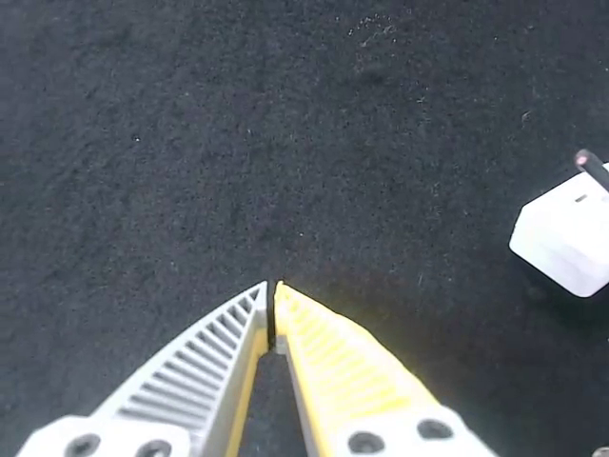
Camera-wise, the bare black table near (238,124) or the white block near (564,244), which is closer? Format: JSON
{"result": "white block"}
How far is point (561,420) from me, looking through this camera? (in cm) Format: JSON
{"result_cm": 14.2}
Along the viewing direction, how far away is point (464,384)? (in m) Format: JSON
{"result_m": 0.146}
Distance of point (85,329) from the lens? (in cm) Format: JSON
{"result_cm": 15.3}
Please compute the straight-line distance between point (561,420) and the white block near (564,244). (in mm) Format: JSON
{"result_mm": 59}
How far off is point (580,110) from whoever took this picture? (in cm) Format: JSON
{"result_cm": 17.5}
